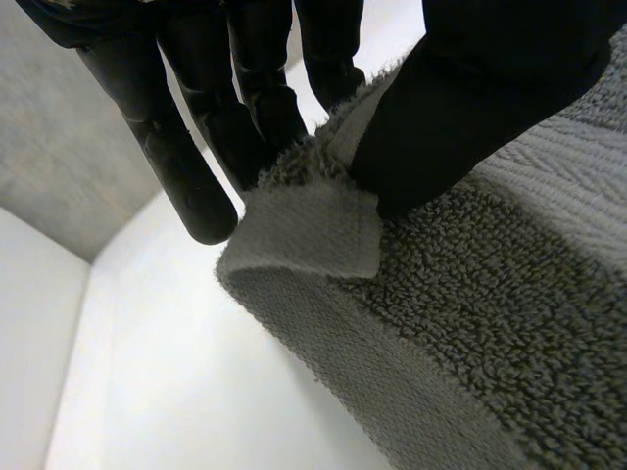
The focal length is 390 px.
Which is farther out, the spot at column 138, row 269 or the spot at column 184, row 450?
The spot at column 138, row 269.
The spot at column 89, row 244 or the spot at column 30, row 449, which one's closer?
The spot at column 30, row 449.
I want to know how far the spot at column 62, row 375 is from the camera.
13.7 in.
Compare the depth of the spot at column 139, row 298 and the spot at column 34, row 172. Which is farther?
The spot at column 34, row 172.
